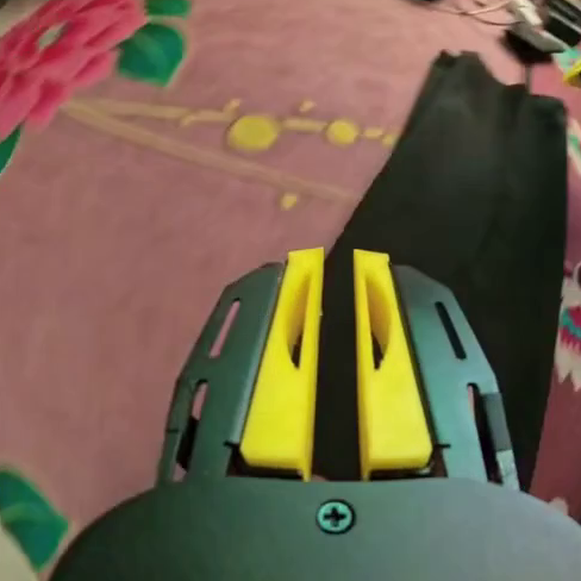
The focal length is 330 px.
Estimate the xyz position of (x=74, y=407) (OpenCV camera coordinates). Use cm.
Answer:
(-16.5, 9.0, 22.2)

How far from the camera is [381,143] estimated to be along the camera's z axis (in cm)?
28.2

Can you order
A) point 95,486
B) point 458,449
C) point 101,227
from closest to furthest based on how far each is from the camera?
1. point 458,449
2. point 95,486
3. point 101,227

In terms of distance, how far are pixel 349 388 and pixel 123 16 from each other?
0.58 meters

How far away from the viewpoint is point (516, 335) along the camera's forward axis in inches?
8.92

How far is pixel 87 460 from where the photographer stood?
21.0 cm

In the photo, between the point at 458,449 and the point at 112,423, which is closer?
the point at 458,449

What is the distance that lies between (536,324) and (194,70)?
42.5 centimetres

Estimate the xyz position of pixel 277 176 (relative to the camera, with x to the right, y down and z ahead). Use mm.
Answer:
(-12, -95, 274)

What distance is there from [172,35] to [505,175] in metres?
0.43

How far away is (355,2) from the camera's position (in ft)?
1.17

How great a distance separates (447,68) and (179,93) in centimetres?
30.9

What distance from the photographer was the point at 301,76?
0.31 meters

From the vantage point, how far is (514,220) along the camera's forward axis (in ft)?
0.84

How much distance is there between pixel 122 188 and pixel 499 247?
1.105 ft

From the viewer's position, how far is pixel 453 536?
4.2cm

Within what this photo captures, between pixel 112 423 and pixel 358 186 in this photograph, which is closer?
pixel 112 423

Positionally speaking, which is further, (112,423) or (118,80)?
(118,80)

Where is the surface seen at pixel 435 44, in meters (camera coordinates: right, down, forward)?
(0.177, -0.314, 0.329)

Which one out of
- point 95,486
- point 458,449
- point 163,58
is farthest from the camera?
point 163,58

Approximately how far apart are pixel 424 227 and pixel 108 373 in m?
0.27

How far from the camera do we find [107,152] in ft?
0.95

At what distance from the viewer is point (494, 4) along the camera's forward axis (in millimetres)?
374
